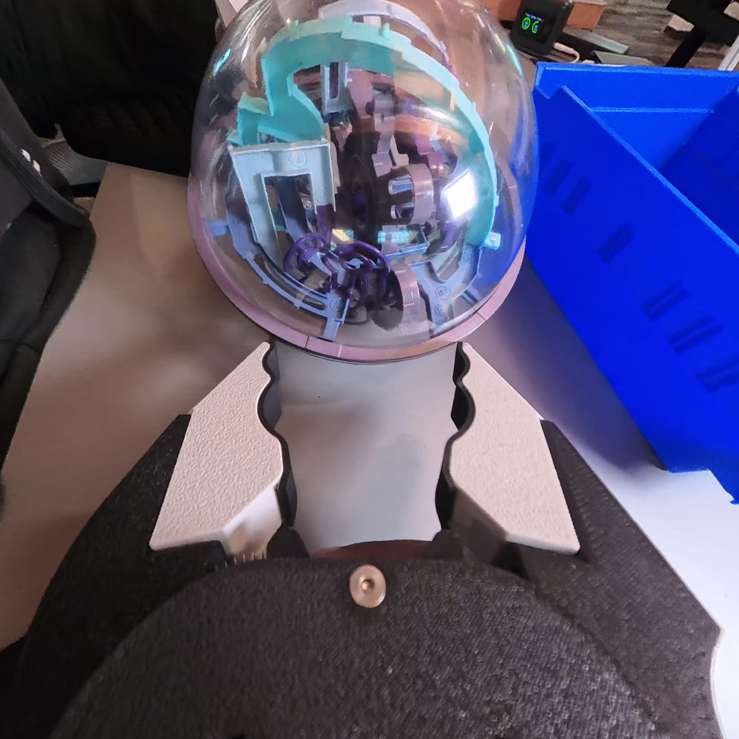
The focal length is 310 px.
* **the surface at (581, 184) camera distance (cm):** 21
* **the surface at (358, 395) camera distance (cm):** 20
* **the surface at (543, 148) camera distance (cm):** 23
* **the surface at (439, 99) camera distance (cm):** 10
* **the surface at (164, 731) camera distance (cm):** 4
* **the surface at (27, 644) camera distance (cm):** 13
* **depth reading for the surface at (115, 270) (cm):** 22
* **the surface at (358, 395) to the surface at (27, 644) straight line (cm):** 18
